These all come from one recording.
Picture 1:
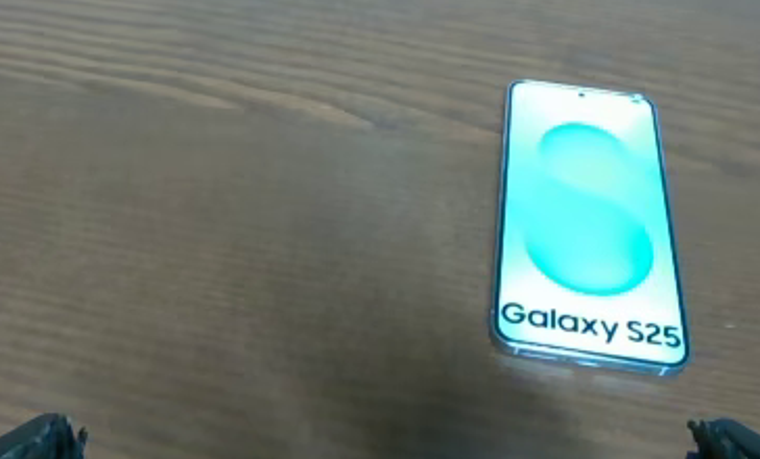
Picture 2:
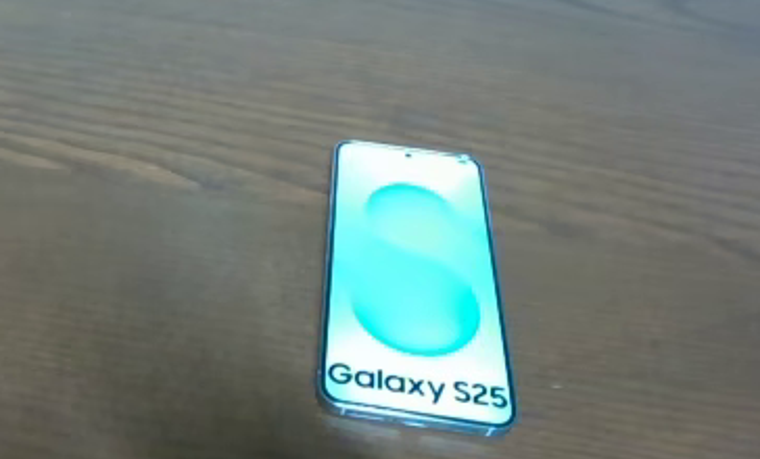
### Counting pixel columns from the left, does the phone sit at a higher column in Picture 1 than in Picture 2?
yes

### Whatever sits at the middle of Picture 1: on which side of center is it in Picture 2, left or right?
left

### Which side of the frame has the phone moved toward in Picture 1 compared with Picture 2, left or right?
right

